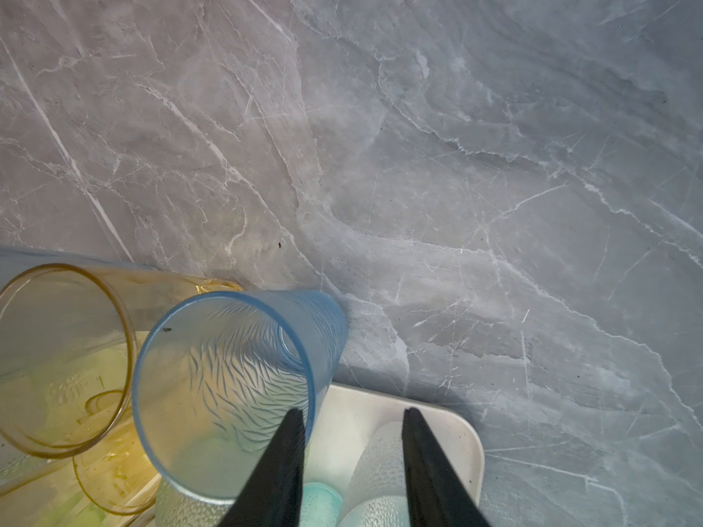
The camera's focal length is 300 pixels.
the point at column 339, row 142 distance from lens:
26.5 centimeters
sensor-to-point at column 385, row 331 distance:
25.7 centimeters
point-to-point distance the point at column 385, row 331–the point at column 121, row 204:
28.3 centimeters
depth reading for the point at column 450, row 320:
24.9 centimeters
the point at column 448, row 171 depth from viewpoint:
25.1 centimeters
